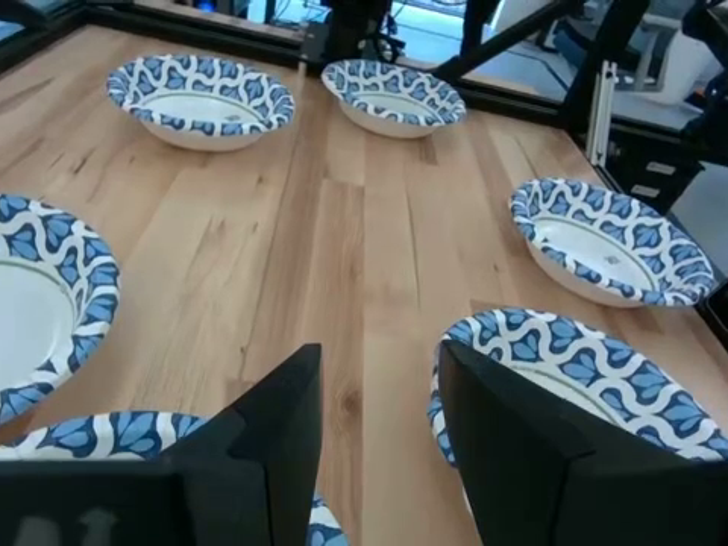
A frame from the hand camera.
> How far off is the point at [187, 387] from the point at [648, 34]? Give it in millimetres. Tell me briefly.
About 3125 millimetres apart.
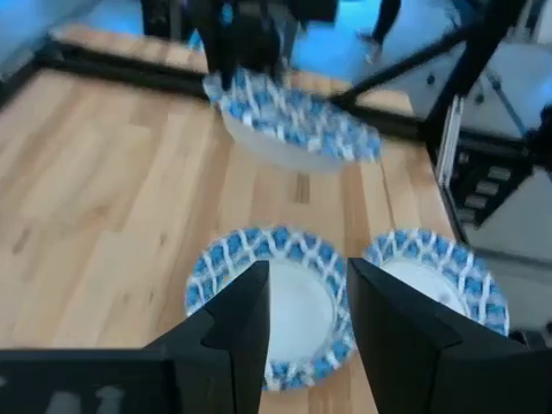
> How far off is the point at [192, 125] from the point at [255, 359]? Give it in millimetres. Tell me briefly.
About 597 millimetres apart.
